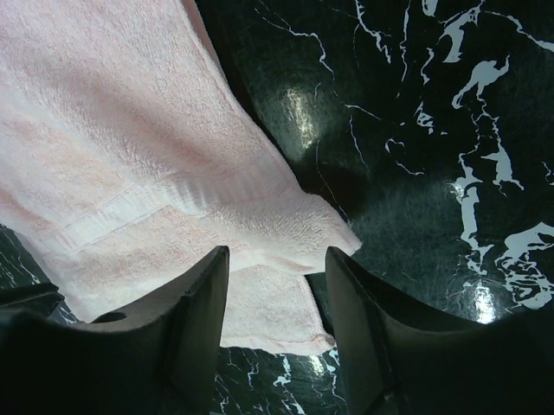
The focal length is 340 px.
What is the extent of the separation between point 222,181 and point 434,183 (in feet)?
0.35

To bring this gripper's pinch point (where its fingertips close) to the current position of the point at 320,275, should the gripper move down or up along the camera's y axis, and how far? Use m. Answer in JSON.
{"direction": "down", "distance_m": 0.021}

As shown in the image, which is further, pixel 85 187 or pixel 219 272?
pixel 85 187

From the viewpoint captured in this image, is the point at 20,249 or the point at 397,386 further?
the point at 20,249

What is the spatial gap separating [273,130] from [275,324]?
0.484ft

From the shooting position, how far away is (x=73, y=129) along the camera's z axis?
0.19 metres

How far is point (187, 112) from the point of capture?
18.7cm

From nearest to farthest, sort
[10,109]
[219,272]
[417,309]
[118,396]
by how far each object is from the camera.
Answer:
[118,396] < [417,309] < [219,272] < [10,109]

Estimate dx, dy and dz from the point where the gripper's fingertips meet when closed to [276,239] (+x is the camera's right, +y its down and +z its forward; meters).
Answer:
(0.000, -0.005, 0.024)

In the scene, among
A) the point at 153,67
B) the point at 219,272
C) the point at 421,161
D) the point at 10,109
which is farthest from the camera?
the point at 10,109

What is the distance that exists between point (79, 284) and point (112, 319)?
0.29 meters

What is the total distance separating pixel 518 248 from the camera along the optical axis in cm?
15.7

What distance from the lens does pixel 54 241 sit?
305 mm

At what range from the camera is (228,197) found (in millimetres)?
181

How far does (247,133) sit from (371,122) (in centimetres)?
6.5

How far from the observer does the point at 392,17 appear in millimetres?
132

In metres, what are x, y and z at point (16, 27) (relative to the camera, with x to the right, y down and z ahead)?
(-0.154, -0.108, 0.196)

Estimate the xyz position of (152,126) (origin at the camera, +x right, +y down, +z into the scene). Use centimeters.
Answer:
(-7.2, -4.8, 19.0)

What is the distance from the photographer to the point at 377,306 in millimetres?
83

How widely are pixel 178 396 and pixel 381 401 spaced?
4.5cm

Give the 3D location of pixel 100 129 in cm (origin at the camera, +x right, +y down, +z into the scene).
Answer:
(-10.0, -4.6, 18.7)

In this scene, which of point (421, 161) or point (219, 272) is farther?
point (421, 161)

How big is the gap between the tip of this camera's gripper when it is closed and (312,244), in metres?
0.03

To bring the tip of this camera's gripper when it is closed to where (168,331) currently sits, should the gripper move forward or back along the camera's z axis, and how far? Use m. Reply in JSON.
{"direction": "back", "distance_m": 0.079}

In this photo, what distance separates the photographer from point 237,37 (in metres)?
0.16

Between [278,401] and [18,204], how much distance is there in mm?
295

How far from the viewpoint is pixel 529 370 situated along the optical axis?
0.110 ft
